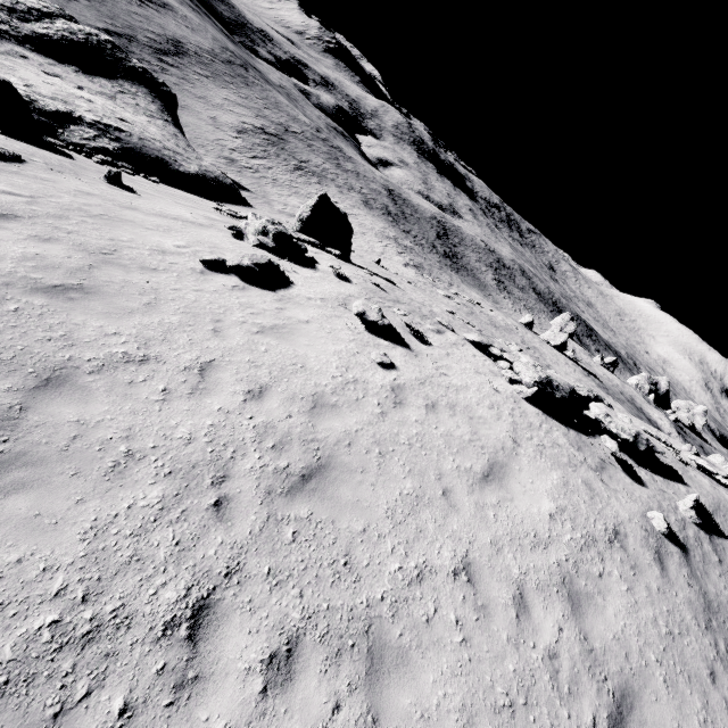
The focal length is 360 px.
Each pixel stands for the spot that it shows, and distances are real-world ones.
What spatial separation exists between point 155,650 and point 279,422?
348 cm

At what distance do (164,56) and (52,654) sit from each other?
239ft

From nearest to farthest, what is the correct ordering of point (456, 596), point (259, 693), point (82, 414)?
point (259, 693), point (82, 414), point (456, 596)

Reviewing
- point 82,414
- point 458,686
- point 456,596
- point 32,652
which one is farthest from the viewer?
point 456,596

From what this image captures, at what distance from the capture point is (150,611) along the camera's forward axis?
157 inches

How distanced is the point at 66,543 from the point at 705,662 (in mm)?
10603

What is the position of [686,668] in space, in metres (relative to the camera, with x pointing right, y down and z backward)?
(5.71, 5.39, -6.45)

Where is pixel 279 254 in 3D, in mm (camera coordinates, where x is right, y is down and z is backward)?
(-3007, -3894, -12914)

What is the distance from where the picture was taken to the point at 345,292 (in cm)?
1229

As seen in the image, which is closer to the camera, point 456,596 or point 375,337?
point 456,596

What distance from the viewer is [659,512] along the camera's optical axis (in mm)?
9250

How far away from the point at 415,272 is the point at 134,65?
103ft

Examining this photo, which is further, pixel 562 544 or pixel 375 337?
pixel 375 337

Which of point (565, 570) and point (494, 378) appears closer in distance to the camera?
point (565, 570)

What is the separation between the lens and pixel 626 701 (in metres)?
5.66

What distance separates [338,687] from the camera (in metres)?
4.21

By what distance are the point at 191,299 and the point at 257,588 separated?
6.47m

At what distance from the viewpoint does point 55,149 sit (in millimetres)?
15734

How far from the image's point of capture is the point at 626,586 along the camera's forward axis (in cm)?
715

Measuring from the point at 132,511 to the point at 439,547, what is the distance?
4.68 metres

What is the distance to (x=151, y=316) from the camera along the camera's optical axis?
7.52 metres

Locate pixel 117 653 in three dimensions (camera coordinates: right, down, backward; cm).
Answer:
(-246, 289, -364)

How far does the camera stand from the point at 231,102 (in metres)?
56.1
